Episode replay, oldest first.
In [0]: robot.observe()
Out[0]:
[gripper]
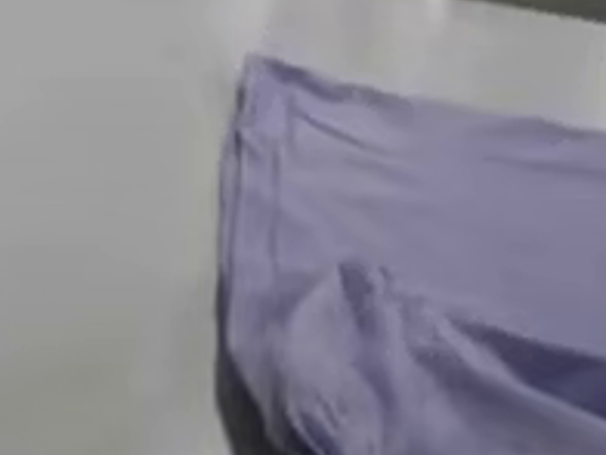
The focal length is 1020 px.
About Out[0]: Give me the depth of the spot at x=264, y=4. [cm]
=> Roughly 52.8 cm
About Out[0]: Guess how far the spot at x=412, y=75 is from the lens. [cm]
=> Roughly 48.6 cm
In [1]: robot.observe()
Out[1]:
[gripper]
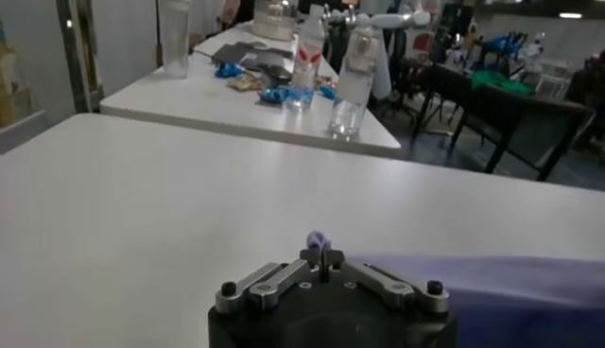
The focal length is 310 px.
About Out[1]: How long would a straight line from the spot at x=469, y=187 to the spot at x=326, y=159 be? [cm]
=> Roughly 25.7 cm
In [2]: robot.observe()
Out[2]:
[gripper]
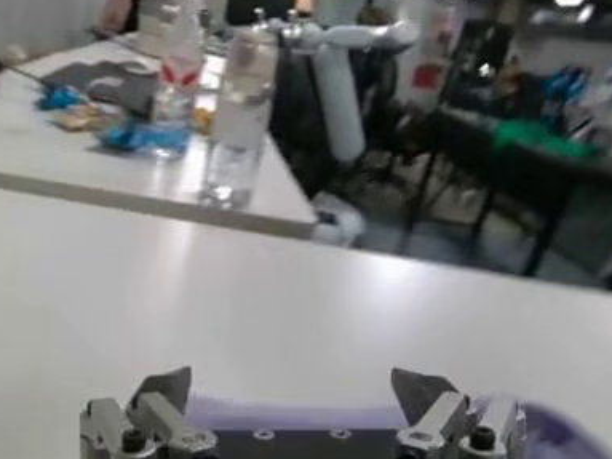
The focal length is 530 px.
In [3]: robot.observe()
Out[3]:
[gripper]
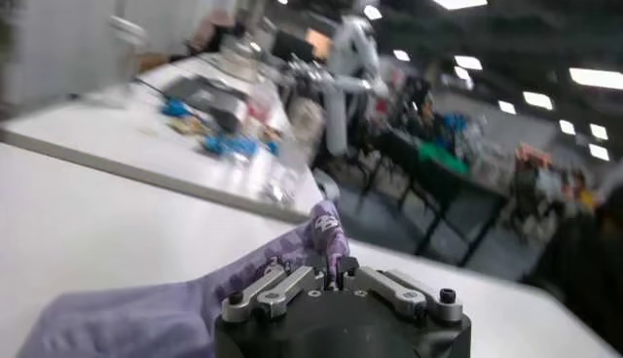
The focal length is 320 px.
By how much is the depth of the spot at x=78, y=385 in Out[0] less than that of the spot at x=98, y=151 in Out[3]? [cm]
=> 26.8 cm
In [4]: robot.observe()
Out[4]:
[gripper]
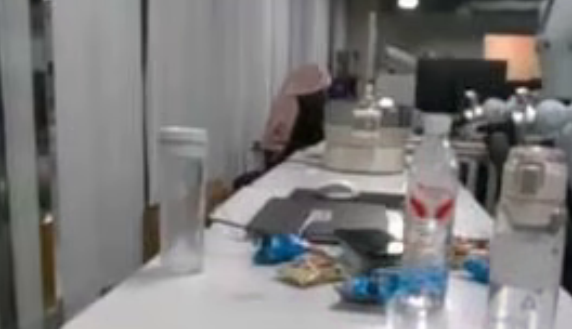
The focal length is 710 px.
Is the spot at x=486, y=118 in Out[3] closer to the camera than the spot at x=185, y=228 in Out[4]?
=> No
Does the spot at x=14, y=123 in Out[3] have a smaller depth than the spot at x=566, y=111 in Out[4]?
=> Yes
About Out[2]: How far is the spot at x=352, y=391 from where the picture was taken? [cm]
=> Roughly 37.2 cm
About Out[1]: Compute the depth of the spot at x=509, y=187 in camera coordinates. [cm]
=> Roughly 57.1 cm
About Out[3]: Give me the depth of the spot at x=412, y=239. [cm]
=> Roughly 277.5 cm
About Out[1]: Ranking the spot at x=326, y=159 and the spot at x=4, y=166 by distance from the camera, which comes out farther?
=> The spot at x=326, y=159
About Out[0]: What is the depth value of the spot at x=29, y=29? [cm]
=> Roughly 45.8 cm
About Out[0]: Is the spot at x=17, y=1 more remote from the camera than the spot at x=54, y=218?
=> Yes
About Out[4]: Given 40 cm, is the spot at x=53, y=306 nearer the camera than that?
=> No
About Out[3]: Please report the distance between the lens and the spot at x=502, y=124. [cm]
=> Roughly 518.3 cm
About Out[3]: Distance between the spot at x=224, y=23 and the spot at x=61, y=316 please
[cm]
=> Roughly 459.3 cm
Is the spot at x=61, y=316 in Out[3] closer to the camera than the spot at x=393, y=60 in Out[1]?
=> Yes
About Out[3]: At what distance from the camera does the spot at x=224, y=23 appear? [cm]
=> Roughly 418.6 cm
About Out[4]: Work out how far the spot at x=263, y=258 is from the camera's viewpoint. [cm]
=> Roughly 103.0 cm
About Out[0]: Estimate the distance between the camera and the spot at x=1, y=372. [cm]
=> Roughly 27.9 cm
